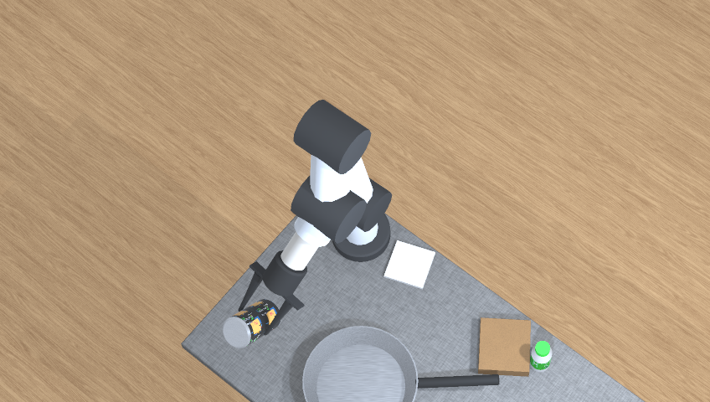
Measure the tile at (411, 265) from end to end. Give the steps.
Actual size ≈ 8.7 cm
Opposite edges: (390, 258), (429, 271)
Size in the image = sqrt((429 - 390)^2 + (271 - 258)^2) = 41 px
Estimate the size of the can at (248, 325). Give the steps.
Actual size ≈ 13.0 cm
Opposite edges: (225, 339), (278, 308)
Size in the image = sqrt((278 - 225)^2 + (339 - 308)^2) = 61 px
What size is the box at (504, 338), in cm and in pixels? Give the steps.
Actual size ≈ 11.9 cm
Opposite edges: (503, 374), (505, 319)
Size in the image = sqrt((505 - 503)^2 + (374 - 319)^2) = 55 px
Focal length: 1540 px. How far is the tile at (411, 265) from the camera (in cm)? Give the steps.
Distance = focal length * actual size / size in the image = 1540 * 8.7 / 41 = 326.8 cm
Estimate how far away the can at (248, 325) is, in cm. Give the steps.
Distance = focal length * actual size / size in the image = 1540 * 13.0 / 61 = 328.2 cm
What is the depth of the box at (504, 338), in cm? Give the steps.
Distance = focal length * actual size / size in the image = 1540 * 11.9 / 55 = 333.2 cm
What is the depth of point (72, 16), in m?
4.641
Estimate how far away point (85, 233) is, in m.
4.342
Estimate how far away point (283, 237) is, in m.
3.377
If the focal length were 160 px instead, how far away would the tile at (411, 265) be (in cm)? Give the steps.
Distance = focal length * actual size / size in the image = 160 * 8.7 / 41 = 34.0 cm
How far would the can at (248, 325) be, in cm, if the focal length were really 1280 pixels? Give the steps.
Distance = focal length * actual size / size in the image = 1280 * 13.0 / 61 = 272.8 cm
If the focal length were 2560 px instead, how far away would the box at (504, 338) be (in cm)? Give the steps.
Distance = focal length * actual size / size in the image = 2560 * 11.9 / 55 = 553.9 cm
